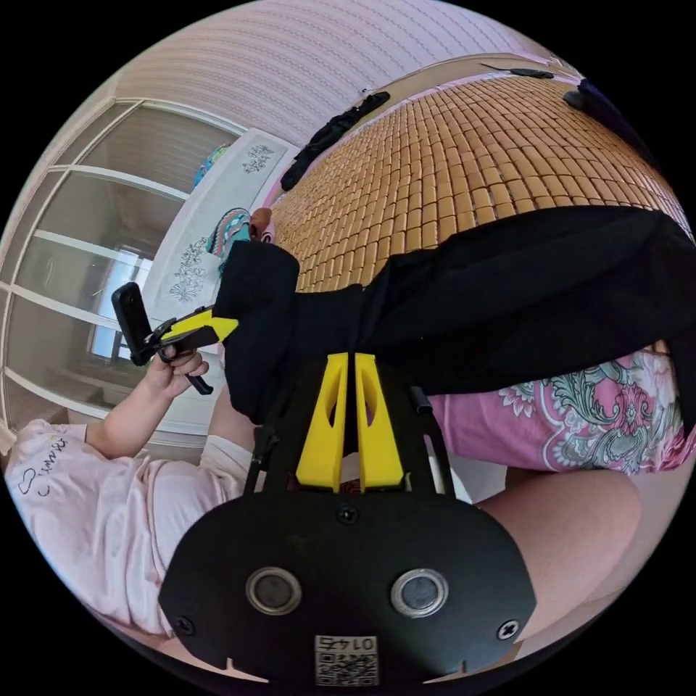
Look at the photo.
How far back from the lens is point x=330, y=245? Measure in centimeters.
Along the camera's viewing axis, point x=330, y=245 is 37.0 centimeters out.
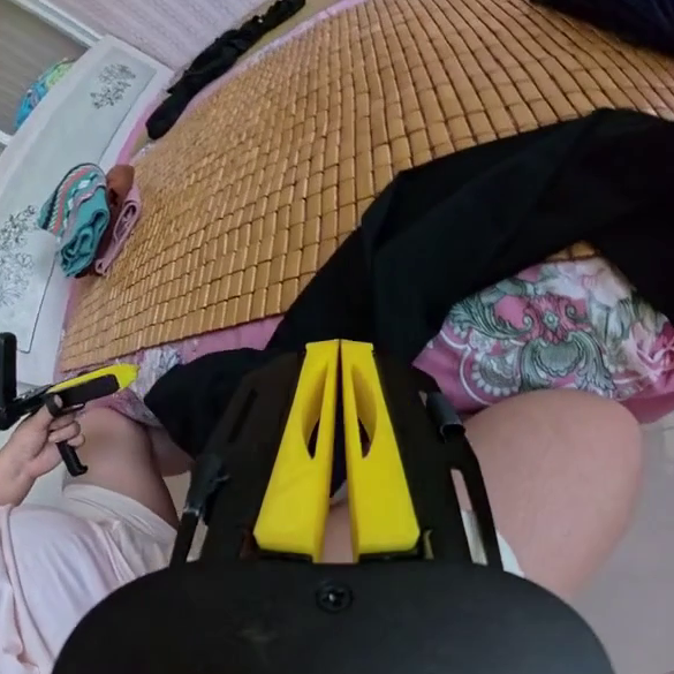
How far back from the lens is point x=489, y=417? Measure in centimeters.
Along the camera's viewing axis, point x=489, y=417 is 21.7 centimeters out.
